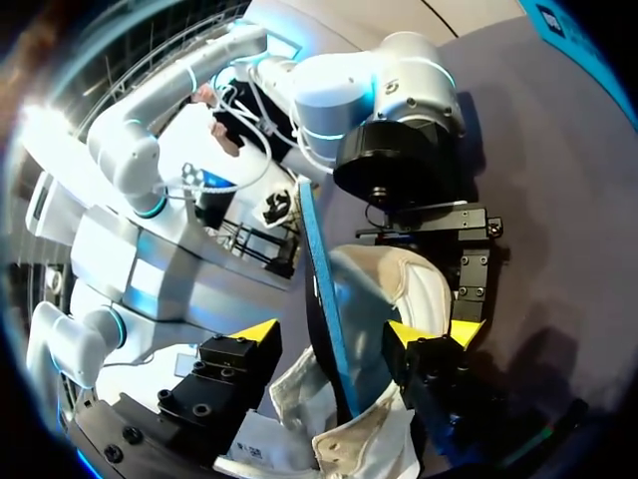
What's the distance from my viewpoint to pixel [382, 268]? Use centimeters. About 10.3 cm from the camera.
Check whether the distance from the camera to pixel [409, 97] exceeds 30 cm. no
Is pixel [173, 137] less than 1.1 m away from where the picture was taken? no
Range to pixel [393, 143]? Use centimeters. That's 10.2 cm.
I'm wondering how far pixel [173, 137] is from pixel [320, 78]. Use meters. The distance is about 3.152 m.
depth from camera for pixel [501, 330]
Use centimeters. I'd estimate 11.3 cm.
